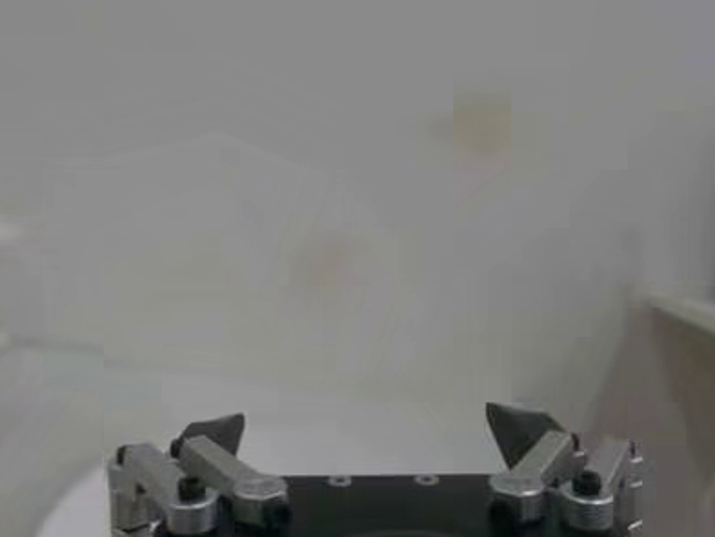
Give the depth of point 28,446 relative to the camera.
46.7 cm.
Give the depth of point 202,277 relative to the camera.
68.2 cm.
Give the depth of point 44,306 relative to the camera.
66.9 cm.
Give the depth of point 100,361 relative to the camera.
66.3 cm.
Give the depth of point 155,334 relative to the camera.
68.4 cm.
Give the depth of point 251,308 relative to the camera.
69.2 cm.
